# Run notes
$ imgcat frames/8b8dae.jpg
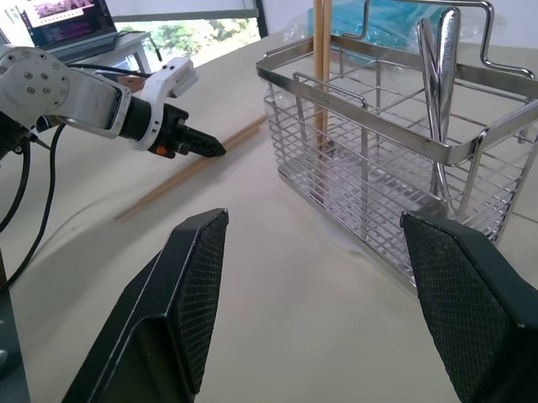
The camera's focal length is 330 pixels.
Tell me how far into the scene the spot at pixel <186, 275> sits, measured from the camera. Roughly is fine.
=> ~65 mm.
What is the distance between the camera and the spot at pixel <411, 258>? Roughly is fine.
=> ~96 mm.
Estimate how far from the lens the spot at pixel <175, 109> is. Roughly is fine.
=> ~394 mm.
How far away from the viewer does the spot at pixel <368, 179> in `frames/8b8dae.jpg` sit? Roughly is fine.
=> ~242 mm.
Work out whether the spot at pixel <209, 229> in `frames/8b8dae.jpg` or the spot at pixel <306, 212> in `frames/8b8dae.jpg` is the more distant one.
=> The spot at pixel <306, 212> in `frames/8b8dae.jpg`.
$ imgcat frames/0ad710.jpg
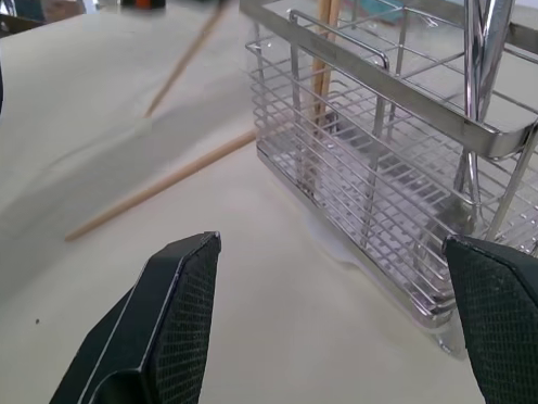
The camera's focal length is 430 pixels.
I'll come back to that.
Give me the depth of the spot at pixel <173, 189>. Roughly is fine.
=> ~353 mm.
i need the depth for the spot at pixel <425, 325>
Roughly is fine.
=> ~243 mm.
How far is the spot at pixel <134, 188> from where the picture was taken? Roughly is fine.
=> ~358 mm.
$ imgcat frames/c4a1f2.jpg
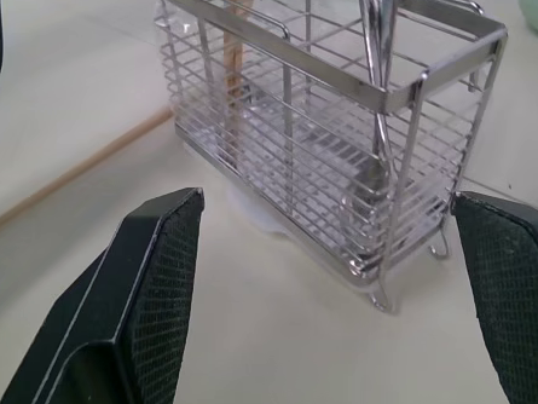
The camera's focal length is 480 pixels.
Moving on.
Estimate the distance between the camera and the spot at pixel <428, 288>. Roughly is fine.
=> ~275 mm.
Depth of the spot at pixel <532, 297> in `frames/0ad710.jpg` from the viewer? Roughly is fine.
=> ~66 mm.
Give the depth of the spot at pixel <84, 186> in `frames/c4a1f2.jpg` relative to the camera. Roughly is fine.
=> ~352 mm.
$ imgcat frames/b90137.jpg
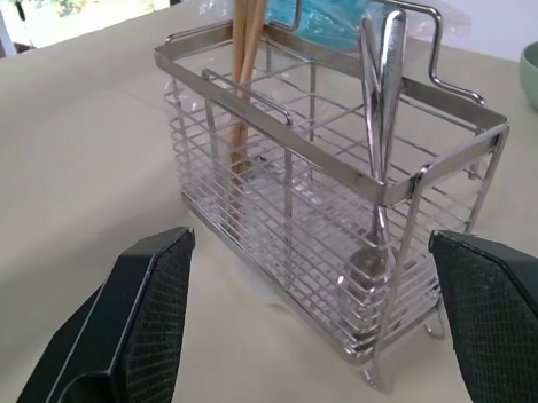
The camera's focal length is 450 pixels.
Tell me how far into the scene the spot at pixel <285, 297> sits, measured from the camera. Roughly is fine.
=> ~303 mm.
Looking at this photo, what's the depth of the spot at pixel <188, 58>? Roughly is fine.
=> ~316 mm.
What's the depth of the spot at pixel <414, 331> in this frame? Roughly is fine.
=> ~277 mm.
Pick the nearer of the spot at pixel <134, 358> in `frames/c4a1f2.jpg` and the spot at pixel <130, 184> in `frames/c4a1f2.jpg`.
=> The spot at pixel <134, 358> in `frames/c4a1f2.jpg`.
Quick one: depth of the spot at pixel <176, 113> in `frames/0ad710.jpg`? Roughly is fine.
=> ~444 mm.
